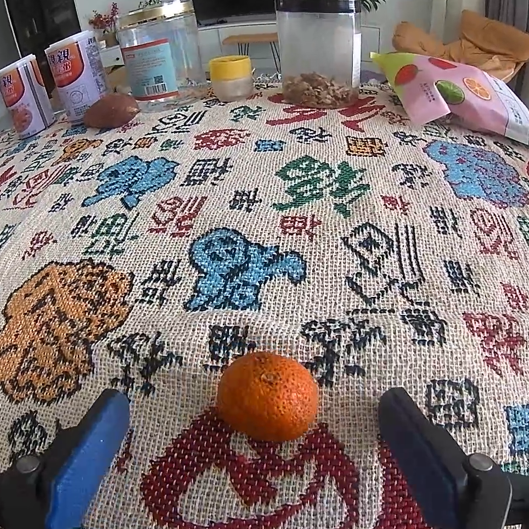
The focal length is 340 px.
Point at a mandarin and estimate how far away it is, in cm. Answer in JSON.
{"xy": [266, 393], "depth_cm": 9.4}
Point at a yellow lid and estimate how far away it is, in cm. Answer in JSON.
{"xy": [226, 67], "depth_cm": 28.7}
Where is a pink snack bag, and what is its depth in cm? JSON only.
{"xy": [433, 89], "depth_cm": 22.1}
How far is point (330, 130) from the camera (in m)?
0.253
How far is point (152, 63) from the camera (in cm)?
27.8
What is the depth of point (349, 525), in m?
0.088
